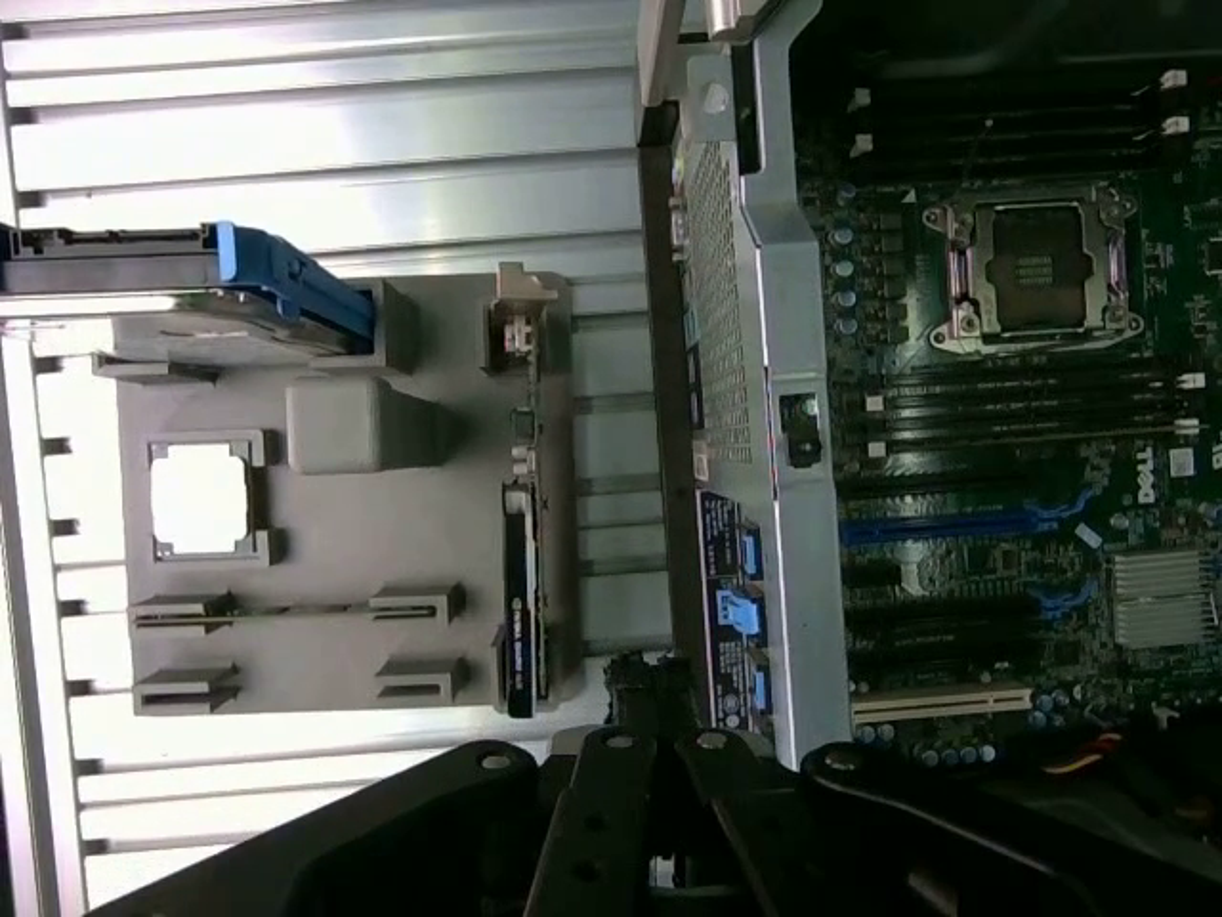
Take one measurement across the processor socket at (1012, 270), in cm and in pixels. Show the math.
Actual size ~ 8.4 cm
Opposite edges: (948, 274), (1123, 265)
Size in pixels = sqrt((1123 - 948)**2 + (274 - 265)**2) = 175 px
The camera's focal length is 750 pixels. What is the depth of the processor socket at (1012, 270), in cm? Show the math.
Distance from the camera = focal length * actual size / size in pixels = 750 * 8.4 / 175 = 36.0 cm
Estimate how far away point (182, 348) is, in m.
0.280
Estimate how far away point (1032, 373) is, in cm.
34.4
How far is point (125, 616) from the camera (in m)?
0.366
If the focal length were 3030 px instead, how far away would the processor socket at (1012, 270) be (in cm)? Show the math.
Distance from the camera = focal length * actual size / size in pixels = 3030 * 8.4 / 175 = 145.4 cm
